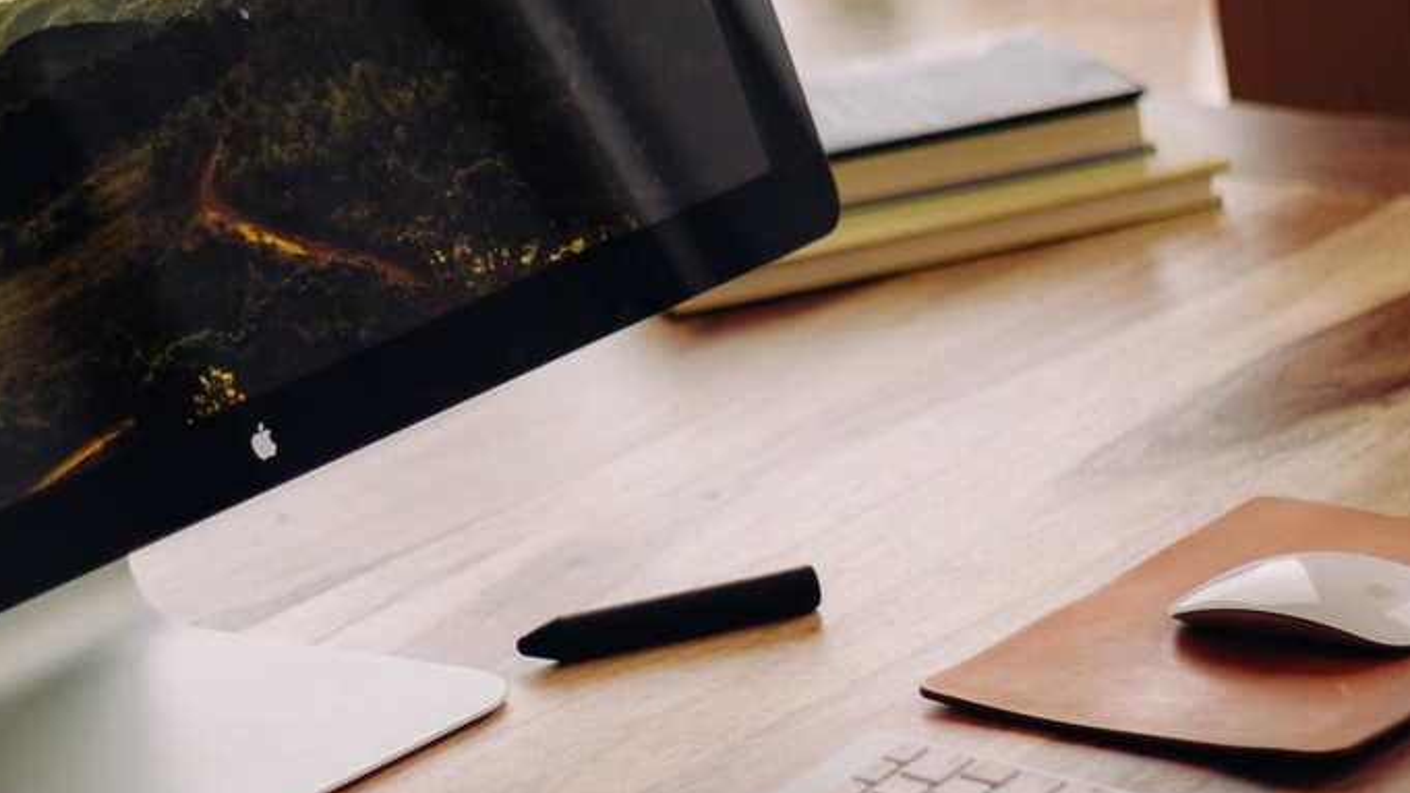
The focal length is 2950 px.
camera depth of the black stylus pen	1142mm.
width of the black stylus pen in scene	19mm.
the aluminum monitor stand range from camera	1115mm.
